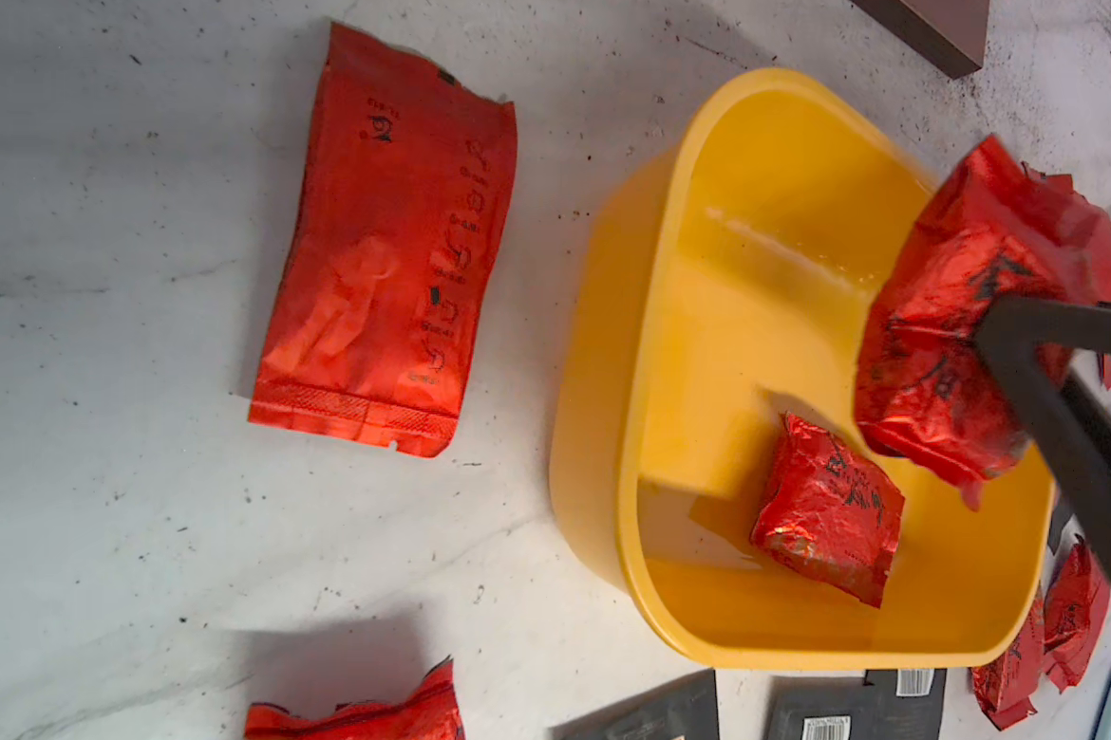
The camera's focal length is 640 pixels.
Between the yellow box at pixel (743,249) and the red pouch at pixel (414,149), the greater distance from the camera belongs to the yellow box.
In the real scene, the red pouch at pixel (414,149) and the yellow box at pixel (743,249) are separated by 5.3 in, point to point.
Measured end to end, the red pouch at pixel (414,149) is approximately 4.1 in.
